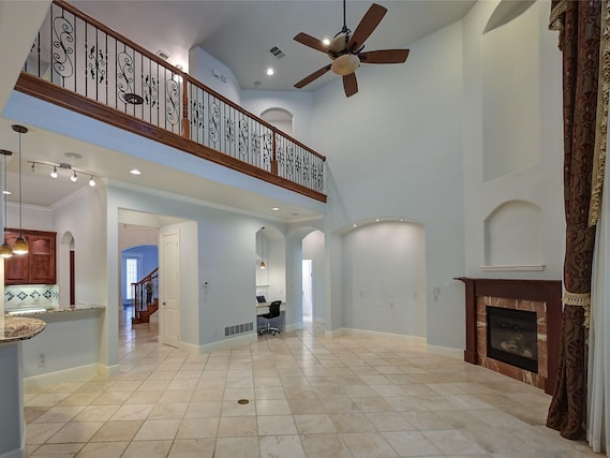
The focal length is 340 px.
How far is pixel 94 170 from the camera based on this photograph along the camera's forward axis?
4770 mm

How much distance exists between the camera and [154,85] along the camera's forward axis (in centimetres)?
675

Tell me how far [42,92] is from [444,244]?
6108 millimetres

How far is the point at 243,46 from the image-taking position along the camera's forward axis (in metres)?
7.21

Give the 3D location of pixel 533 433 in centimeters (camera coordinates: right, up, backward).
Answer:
(222, -199, -321)

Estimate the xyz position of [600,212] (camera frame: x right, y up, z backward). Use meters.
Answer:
(2.67, 0.14, -2.96)

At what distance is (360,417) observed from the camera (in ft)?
11.9

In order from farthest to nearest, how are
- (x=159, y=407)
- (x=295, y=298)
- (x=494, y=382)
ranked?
(x=295, y=298)
(x=494, y=382)
(x=159, y=407)

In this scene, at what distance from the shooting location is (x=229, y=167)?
220 inches

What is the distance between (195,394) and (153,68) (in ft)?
20.9

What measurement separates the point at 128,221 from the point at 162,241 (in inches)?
37.7

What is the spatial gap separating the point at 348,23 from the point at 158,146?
4.46m

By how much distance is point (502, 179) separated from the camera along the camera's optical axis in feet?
17.3

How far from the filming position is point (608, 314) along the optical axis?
9.34ft

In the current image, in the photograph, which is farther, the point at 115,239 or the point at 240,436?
the point at 115,239

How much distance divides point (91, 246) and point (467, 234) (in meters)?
6.33

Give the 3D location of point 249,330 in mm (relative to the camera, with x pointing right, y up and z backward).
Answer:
(-1224, -2254, -7535)

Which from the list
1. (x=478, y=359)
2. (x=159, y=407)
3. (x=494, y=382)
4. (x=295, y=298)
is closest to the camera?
(x=159, y=407)

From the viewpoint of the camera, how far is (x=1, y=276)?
444 cm

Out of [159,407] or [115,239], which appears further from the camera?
[115,239]

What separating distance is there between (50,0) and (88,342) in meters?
4.81

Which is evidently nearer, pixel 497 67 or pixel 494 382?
pixel 494 382

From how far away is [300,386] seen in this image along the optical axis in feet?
15.2
